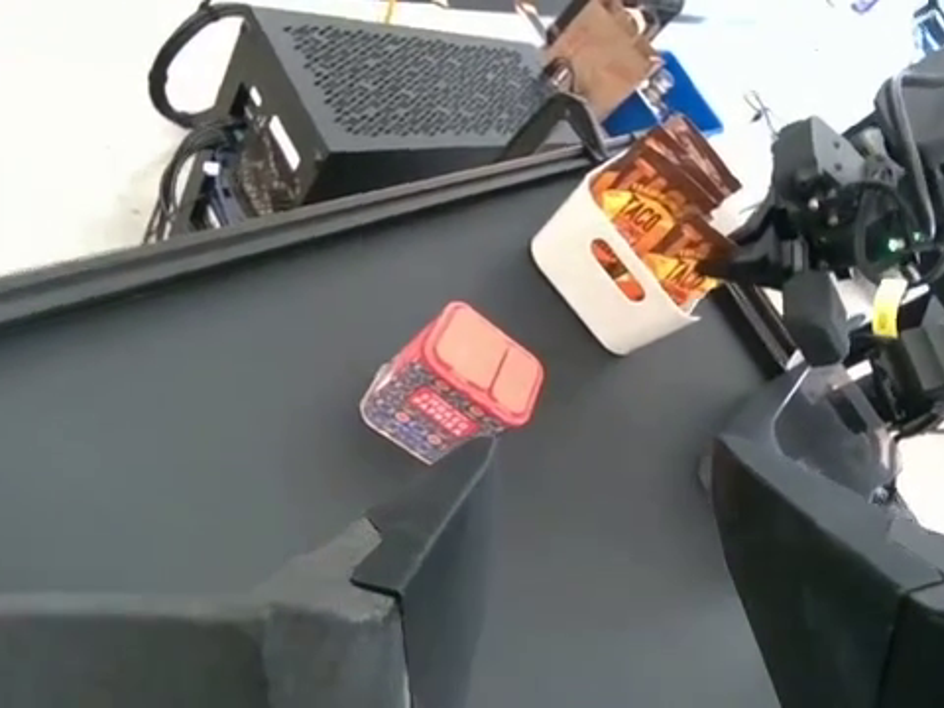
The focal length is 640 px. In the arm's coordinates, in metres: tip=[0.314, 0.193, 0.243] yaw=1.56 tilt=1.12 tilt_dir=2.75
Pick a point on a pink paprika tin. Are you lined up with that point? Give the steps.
Pink paprika tin: at (453, 392)
Where the gripper would land if lowered straight down: (205, 682)
Gap right in the image ≈ 0.062 m
Gap up in the image ≈ 0.130 m
Image right, in the arm's axes = (cos(yaw), sin(yaw)) = (cos(1.56), sin(1.56)) = (0.011, 1.000)
Image up, in the arm's axes = (-sin(yaw), cos(yaw)) = (-1.000, 0.011)
Move = gap right · image right + gap up · image up = 0.062 · (0.011, 1.000) + 0.130 · (-1.000, 0.011) = (-0.129, 0.063) m
Target = tip + move = (0.314, 0.193) + (-0.129, 0.063) = (0.185, 0.256) m
Distance to move = √((-0.129)² + 0.063²) = 0.144 m
Lined up (within 0.02 m)? 0.144 ≥ 0.02, so no
